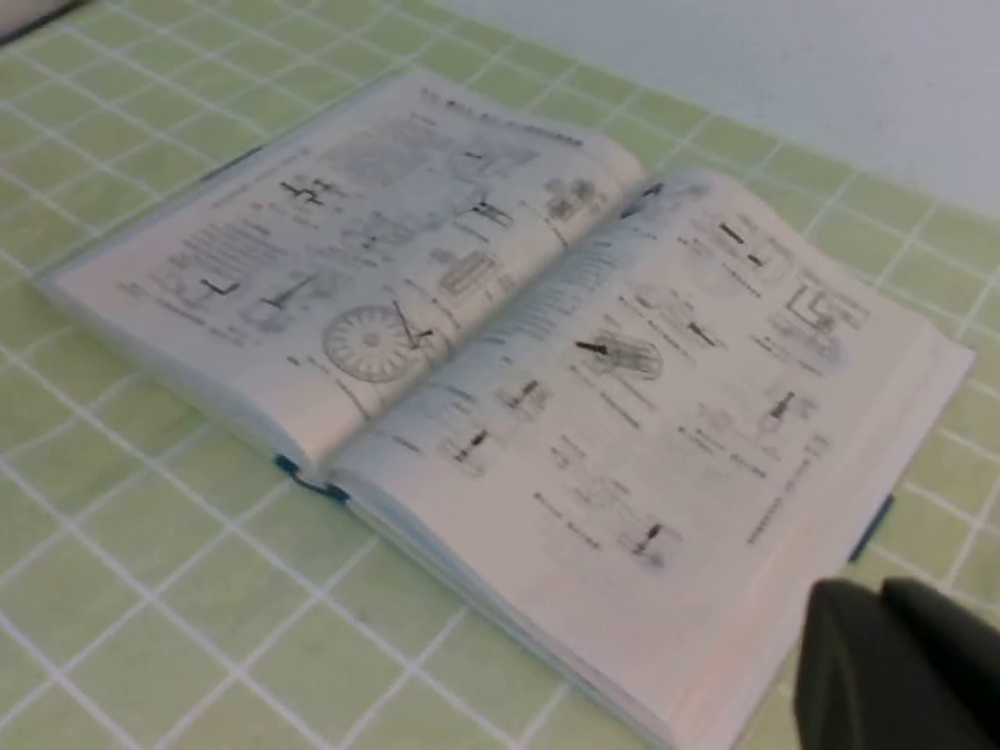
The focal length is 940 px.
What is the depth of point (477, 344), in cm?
41.9
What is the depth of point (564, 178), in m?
0.507
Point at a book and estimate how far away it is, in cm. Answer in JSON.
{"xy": [574, 371], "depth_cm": 41.2}
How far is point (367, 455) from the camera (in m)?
0.378
